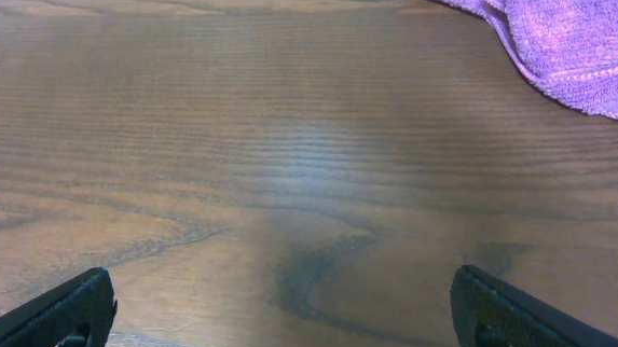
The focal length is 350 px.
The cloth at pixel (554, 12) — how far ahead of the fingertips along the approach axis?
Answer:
I'd say 0.150 meters.
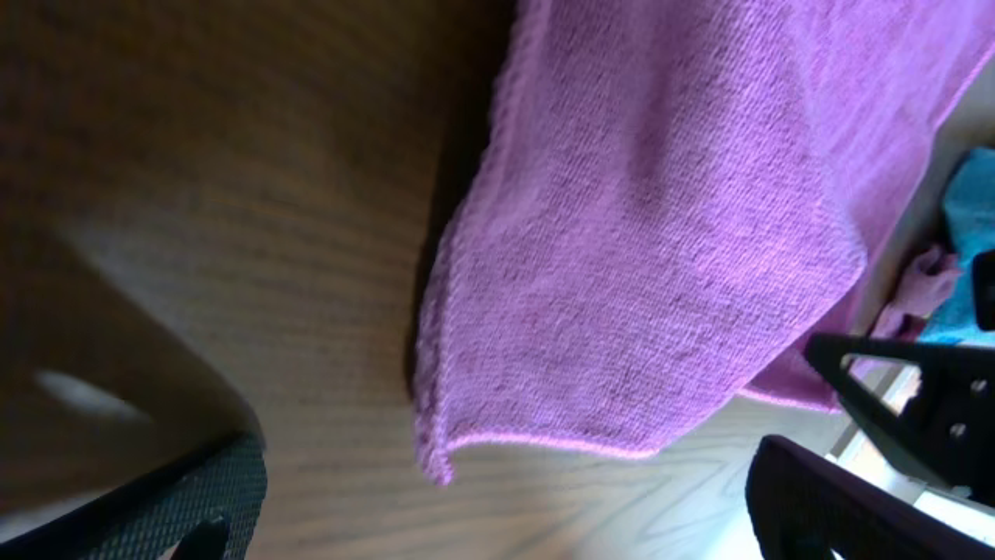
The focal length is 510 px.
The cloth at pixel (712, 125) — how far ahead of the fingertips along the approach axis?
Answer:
I'd say 0.048 meters.
